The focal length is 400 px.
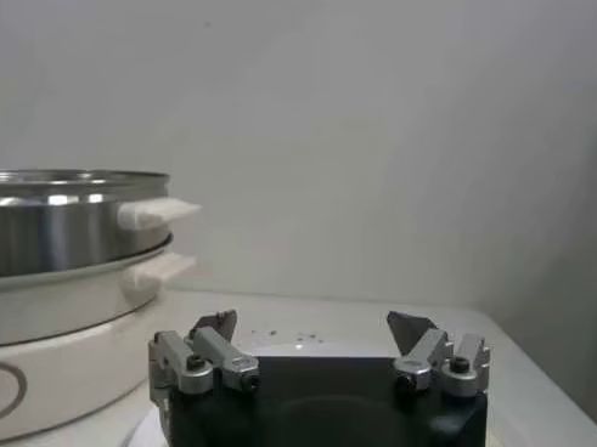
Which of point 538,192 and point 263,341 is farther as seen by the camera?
point 538,192

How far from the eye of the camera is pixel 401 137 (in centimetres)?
64.2

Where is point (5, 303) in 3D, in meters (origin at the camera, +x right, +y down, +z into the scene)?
(-0.226, 0.061, 0.302)

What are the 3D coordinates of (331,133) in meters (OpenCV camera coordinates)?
(0.053, -0.148, 0.653)

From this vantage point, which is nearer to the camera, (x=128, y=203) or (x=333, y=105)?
(x=128, y=203)

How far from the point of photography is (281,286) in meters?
0.701

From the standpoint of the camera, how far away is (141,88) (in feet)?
2.152

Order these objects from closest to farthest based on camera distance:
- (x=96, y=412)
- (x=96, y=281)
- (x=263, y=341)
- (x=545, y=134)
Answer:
(x=96, y=281) → (x=96, y=412) → (x=263, y=341) → (x=545, y=134)

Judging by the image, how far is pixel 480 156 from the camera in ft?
2.087

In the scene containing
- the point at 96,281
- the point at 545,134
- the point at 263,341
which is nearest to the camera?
the point at 96,281

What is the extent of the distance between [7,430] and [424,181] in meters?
0.605

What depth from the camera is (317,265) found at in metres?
0.689

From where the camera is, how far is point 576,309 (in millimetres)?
671

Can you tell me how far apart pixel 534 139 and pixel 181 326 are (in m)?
0.612

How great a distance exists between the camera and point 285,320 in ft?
2.017

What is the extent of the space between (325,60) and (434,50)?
0.169m

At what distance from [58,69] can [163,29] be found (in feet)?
0.622

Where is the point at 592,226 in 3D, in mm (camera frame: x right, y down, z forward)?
(476, 5, 643)

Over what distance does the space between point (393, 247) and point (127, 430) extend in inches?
18.50

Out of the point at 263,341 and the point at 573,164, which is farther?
the point at 573,164

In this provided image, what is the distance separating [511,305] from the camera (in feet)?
2.218

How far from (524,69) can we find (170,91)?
0.559m

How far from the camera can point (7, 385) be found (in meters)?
0.319
